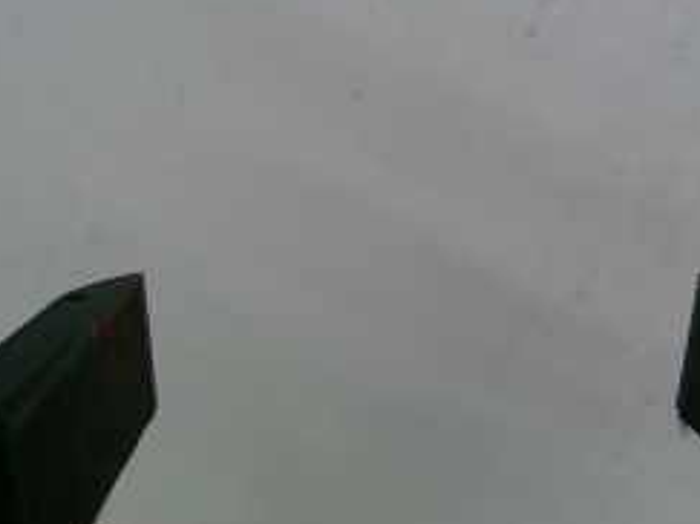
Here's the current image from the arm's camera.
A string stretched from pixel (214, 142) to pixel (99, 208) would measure 44 millimeters.
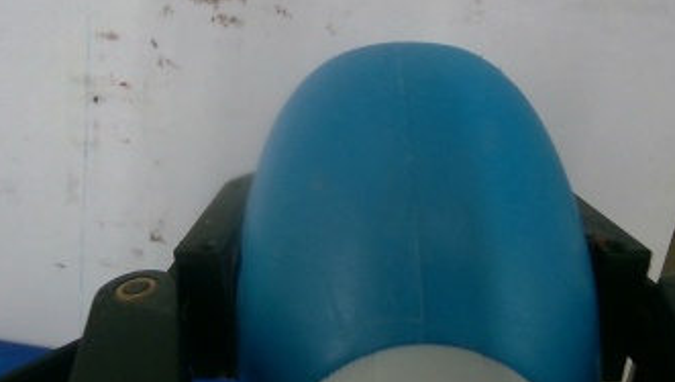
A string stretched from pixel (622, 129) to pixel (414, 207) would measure 171 millimeters.
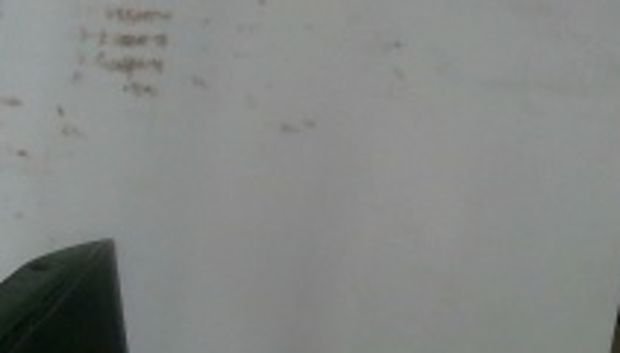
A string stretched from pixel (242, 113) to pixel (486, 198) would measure 109 millimeters.
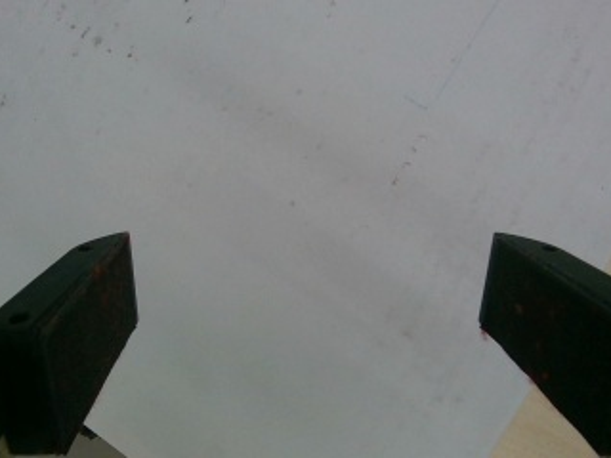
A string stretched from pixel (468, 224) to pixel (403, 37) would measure 108 millimeters.
